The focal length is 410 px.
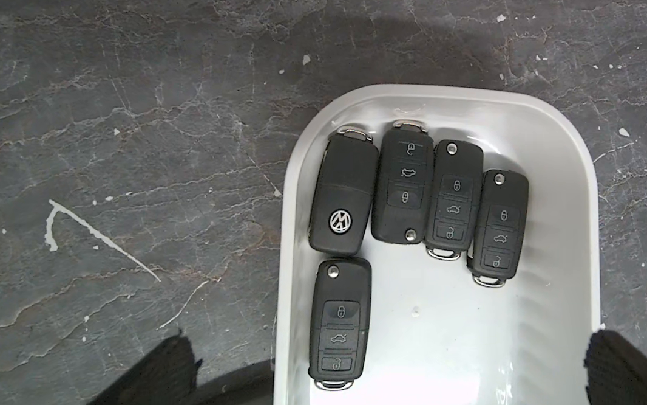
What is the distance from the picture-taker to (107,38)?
24.1cm

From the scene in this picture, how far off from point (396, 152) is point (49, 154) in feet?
0.620

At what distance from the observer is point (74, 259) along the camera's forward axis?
0.252 metres

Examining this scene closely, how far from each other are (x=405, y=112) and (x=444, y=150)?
3.4 cm

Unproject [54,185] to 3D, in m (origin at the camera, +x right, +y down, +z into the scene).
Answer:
(-0.141, -0.011, 0.247)

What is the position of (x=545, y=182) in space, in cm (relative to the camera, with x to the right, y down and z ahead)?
(13.6, -1.1, 23.2)

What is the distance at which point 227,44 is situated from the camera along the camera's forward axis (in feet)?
0.801

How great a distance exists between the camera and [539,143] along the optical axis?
0.223 metres

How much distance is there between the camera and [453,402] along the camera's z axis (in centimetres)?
26.8

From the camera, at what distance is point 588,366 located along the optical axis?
0.095 metres

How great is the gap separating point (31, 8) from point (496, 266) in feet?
0.978

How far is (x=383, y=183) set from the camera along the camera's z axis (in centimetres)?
23.9

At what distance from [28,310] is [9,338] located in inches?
0.58

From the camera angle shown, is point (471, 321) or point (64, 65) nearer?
point (64, 65)

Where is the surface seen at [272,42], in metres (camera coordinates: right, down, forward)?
(-0.030, -0.092, 0.245)

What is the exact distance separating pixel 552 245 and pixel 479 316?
0.065 m

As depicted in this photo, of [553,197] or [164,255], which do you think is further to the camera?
[164,255]

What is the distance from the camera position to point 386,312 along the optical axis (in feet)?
0.856

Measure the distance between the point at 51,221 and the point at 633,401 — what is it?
0.876 feet

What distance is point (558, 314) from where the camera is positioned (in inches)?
9.12

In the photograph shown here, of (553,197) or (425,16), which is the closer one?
(553,197)
